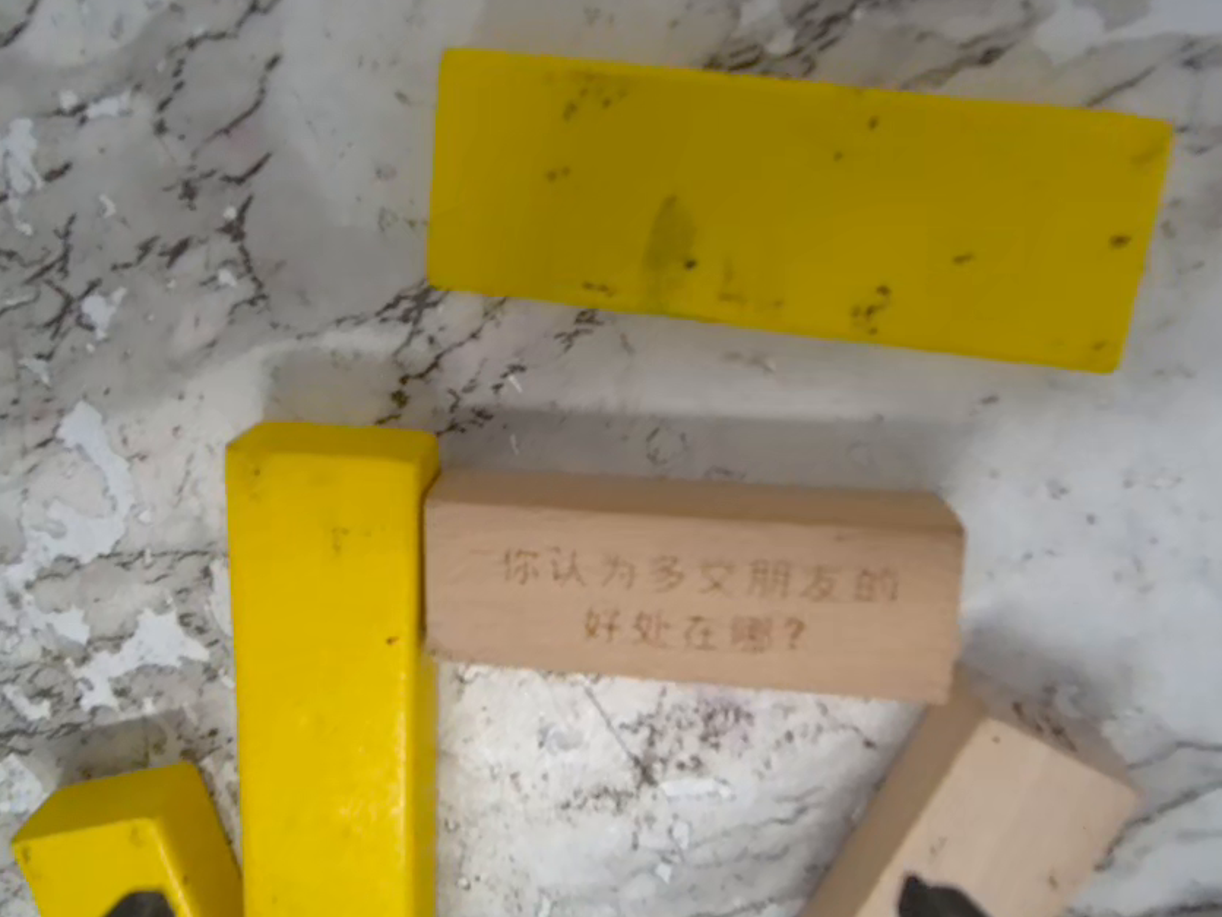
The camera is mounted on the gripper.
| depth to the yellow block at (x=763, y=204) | 0.126 m |
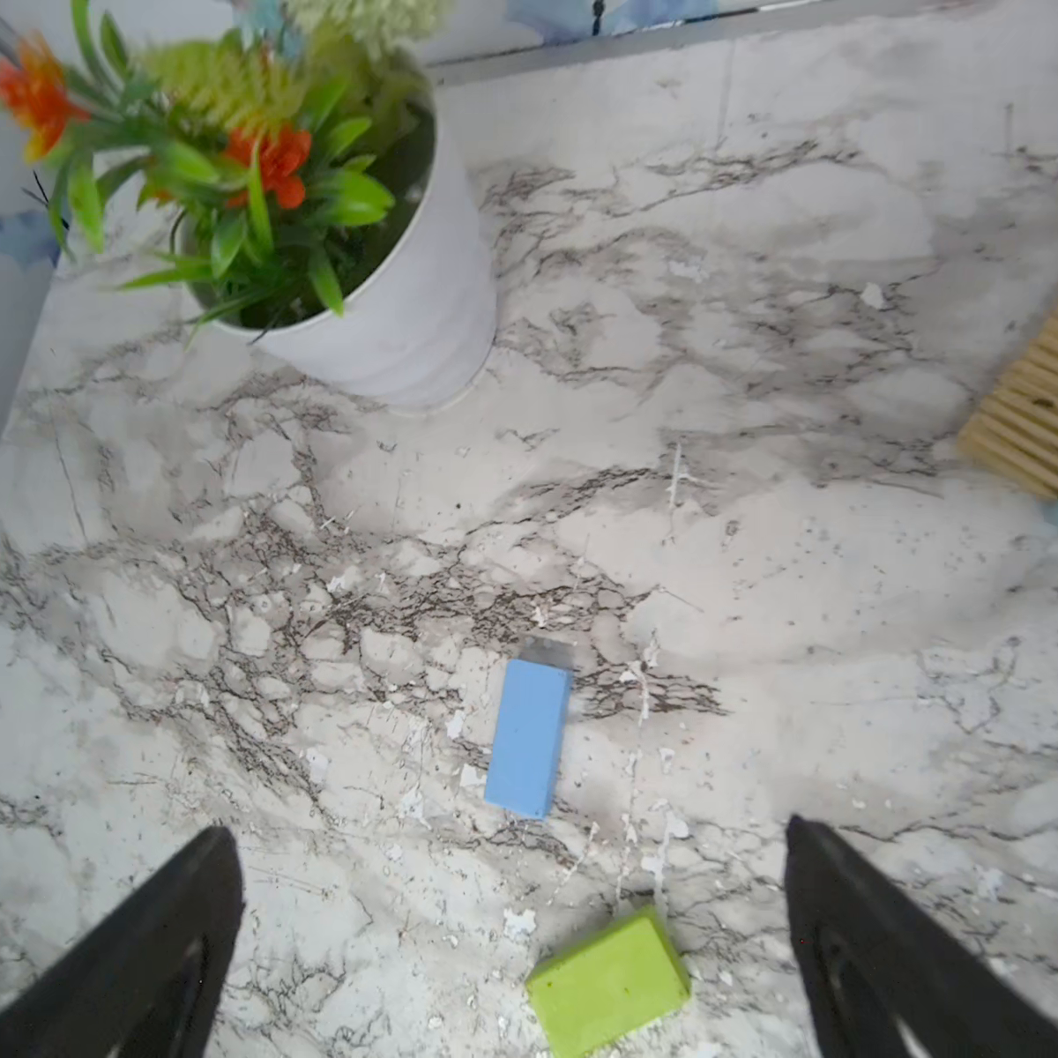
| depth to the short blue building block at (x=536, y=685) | 0.268 m |
